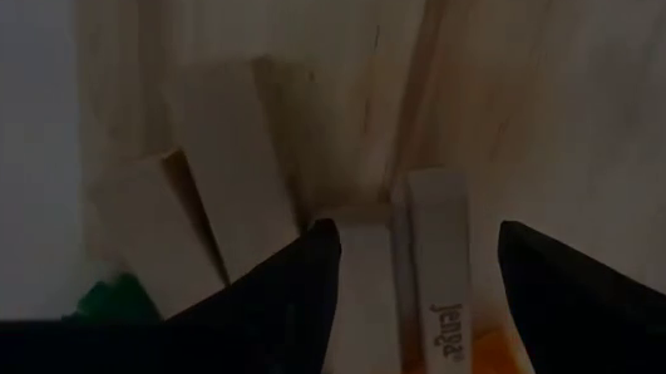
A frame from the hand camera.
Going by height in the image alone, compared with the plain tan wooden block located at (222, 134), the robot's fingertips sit lower.
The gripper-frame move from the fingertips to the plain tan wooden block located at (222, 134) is 2.2 inches to the left, 1.1 inches up and 0.5 inches forward.
